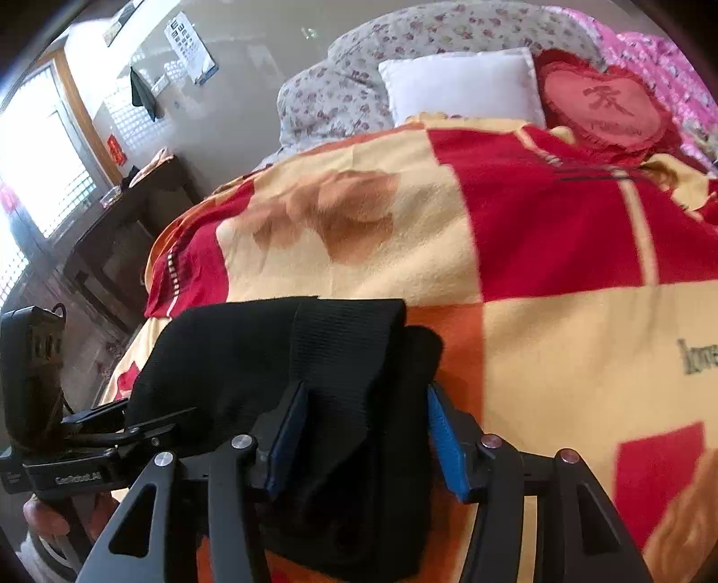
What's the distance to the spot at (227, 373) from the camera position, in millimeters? Approximately 147 millimeters.
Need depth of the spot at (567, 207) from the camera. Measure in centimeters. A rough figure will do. Approximately 13 centimeters.
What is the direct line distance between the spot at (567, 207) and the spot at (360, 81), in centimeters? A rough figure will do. Approximately 78 centimeters.
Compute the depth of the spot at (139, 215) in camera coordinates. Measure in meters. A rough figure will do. Approximately 1.58 meters.
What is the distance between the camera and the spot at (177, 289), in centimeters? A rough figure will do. Approximately 33 centimeters.
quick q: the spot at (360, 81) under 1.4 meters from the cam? Yes.
